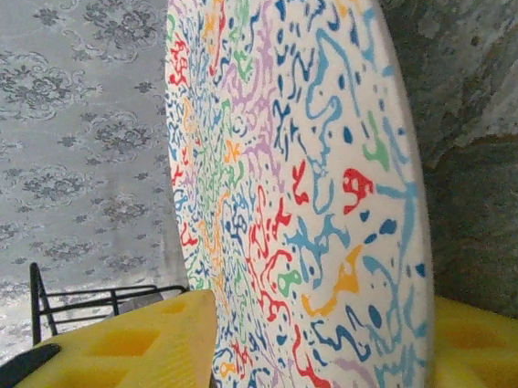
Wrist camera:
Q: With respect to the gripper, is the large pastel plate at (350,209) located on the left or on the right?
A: Right
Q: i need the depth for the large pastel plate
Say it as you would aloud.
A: Three inches
